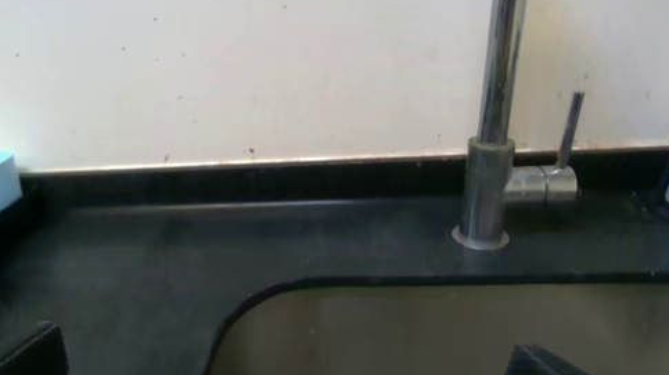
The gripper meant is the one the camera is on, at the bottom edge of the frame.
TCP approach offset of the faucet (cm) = 28.1
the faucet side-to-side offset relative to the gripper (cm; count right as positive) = 17.9
